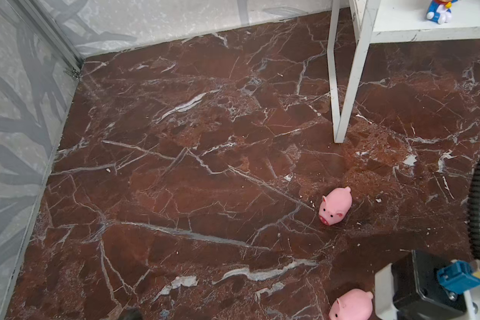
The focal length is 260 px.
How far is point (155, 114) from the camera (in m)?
0.45
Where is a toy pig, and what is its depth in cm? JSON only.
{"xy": [350, 312], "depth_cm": 25.9}
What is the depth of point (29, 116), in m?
0.46
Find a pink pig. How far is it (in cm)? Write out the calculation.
Position in the image: (335, 206)
Edge pixels: (333, 190), (337, 222)
Apparent size = sqrt((337 - 333)^2 + (222 - 190)^2) = 32 px
Actual size ≈ 3.8 cm
Distance from the camera = focal length * actual size / apparent size = 260 * 3.8 / 32 = 30.9 cm
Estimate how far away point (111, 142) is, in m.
0.43
